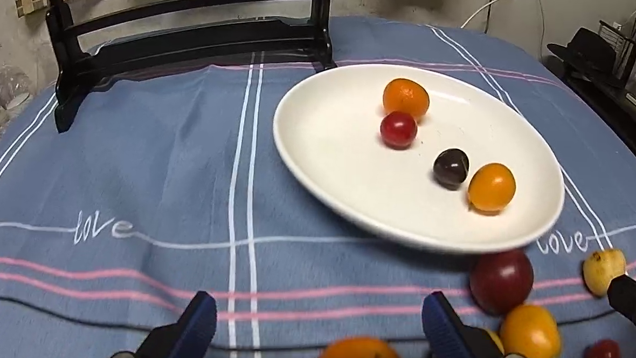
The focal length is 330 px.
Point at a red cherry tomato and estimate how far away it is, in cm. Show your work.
Pixel: (397, 126)
Endpoints: (380, 124), (415, 135)
Apparent size = sqrt((415 - 380)**2 + (135 - 124)**2) = 37 px
True size ~ 3.1 cm
Depth = focal length * true size / apparent size = 330 * 3.1 / 37 = 27.6 cm
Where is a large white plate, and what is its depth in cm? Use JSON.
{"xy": [328, 119], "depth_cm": 29.8}
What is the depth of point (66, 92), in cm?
30.9
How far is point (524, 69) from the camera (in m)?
0.427
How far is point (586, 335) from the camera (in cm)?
16.4
